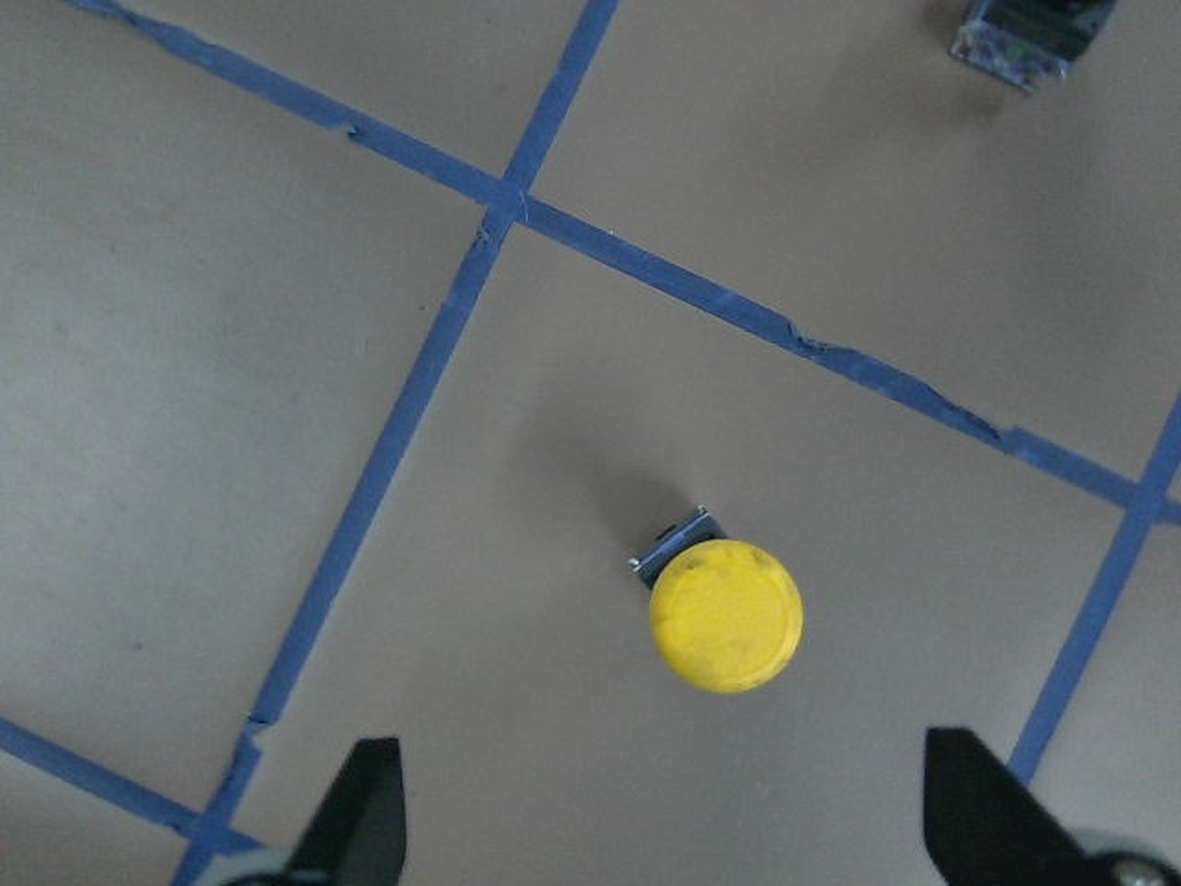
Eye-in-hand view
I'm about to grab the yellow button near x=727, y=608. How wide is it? 3.8 cm.
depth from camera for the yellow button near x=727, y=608 21.2 cm.
